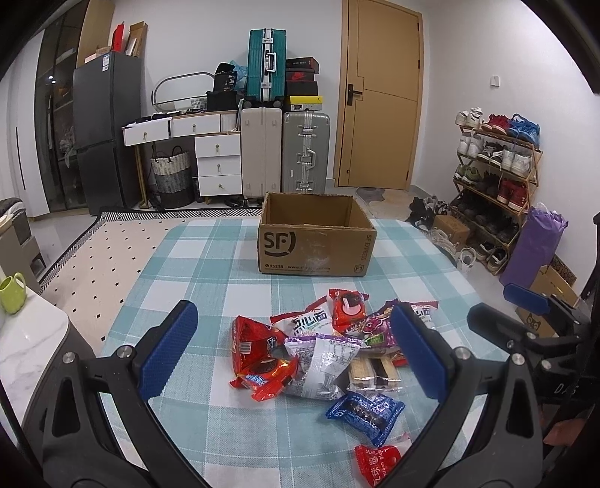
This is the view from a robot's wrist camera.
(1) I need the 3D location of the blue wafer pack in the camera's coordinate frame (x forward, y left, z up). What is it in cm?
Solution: (20.6, -9.5, -21.3)
